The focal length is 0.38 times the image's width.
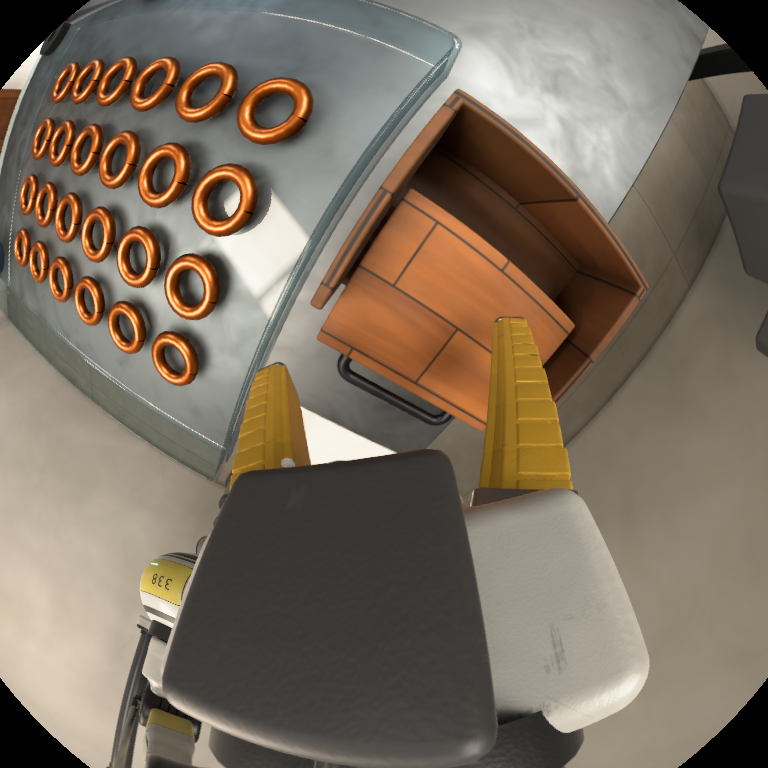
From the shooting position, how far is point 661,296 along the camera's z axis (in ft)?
3.033

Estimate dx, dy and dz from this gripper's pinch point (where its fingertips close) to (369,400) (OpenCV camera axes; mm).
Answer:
(-18, 31, 127)

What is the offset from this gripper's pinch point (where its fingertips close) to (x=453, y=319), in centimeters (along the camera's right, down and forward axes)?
(4.2, -2.9, 1.8)

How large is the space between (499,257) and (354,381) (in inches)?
5.50

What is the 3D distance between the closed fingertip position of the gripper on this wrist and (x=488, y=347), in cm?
7.7

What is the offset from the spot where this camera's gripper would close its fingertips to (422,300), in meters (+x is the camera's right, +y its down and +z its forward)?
(0.021, -0.039, 0.012)

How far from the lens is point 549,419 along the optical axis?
2.98 inches

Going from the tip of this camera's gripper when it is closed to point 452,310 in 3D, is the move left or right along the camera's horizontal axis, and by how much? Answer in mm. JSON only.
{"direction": "right", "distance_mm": 41}

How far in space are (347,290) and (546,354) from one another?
0.502 feet

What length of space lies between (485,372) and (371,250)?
0.118 metres

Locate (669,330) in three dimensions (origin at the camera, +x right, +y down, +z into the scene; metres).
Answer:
(1.475, -0.276, 0.971)

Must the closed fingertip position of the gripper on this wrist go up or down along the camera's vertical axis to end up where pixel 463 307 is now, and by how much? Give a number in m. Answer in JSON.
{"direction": "up", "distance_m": 0.036}

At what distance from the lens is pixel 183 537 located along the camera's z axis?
3.827ft

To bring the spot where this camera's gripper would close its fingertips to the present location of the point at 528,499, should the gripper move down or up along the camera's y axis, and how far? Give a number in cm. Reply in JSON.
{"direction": "down", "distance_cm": 3.6}

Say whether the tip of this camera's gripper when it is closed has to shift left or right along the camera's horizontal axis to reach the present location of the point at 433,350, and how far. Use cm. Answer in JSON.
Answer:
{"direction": "right", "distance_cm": 3.0}

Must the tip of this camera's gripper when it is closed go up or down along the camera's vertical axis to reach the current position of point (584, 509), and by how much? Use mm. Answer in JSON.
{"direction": "down", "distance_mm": 37}

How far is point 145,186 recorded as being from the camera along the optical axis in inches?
6.25

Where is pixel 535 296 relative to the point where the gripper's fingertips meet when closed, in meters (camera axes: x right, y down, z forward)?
(0.101, -0.046, 0.007)

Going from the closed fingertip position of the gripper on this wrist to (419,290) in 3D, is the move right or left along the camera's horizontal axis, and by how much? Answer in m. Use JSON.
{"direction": "right", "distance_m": 0.019}

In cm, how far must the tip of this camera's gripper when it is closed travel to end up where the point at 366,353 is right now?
3.6
